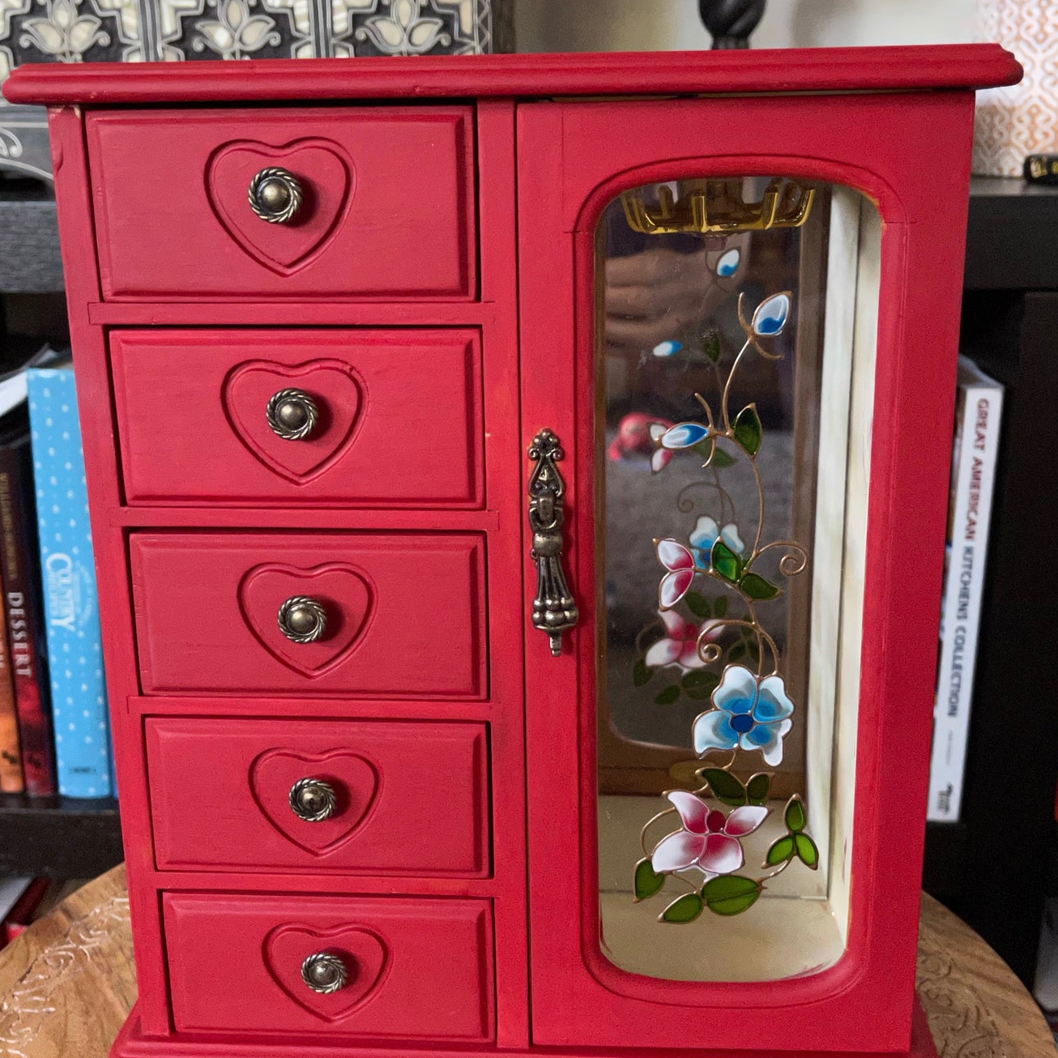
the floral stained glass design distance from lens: 25.4 inches
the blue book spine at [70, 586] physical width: 1.0 inches
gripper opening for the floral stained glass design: 2.7 inches
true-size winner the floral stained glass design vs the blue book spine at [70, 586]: the floral stained glass design
